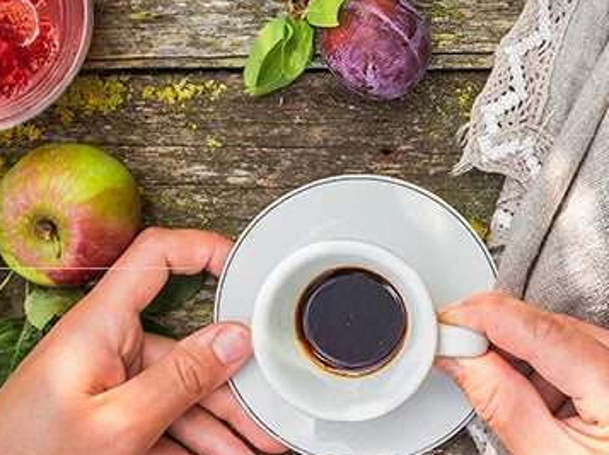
depth from camera for the white espresso cup
Use metres.
=> The depth is 0.713 m.
I need to know: is pixel (517, 181) over 0.4 m from the camera? (yes/no)
=> yes
If I'm looking through this camera, how far away is pixel (89, 145)? Use metres.
=> 0.774 m.
Compute the depth of pixel (86, 247) in camera coordinates. Use metres.
=> About 0.743 m from the camera.
Pixel (493, 266) — depth? Use metres.
=> About 0.748 m from the camera.
Q: distance between the white espresso cup at (335, 384) and pixel (493, 266)? Use metres.
=> 0.083 m
